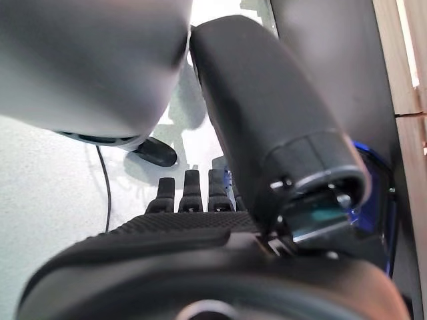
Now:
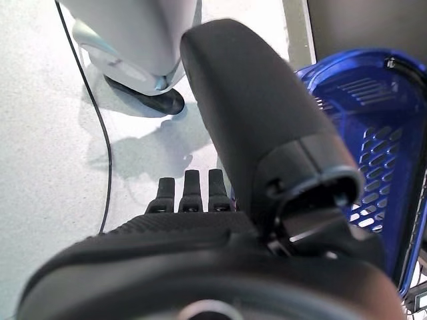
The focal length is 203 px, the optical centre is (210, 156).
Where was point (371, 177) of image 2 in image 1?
hidden
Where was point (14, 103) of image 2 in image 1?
[34, 159]
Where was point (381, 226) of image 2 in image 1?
hidden
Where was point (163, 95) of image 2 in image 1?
[158, 150]
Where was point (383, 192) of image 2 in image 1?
hidden
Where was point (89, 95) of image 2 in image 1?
[95, 152]
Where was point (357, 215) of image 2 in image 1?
hidden
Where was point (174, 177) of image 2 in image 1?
hidden
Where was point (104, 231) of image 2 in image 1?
hidden
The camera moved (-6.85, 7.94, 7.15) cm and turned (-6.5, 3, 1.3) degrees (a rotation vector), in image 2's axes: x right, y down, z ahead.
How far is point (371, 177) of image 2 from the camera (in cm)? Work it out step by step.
Match in image 1: hidden, so can't triangulate
Depth: about 43.3 cm
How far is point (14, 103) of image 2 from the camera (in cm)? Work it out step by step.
Match in image 1: (34, 159)
Lens distortion: small
With the camera's turn undone = (34, 159) rotated by (6.5, -3, -1.3) degrees = (14, 140)
Parallax in y = 140 - 103 = 37 px
Pixels from centre = 140 - 156 = -16 px
Depth = (focal length * move down - pixels from centre * move ahead) / parallax = (203 * 7.94 - (-16) * 7.15) / 37 = (1611.82 - (-114.4)) / 37 = 1726.22 / 37 = 46.7 cm
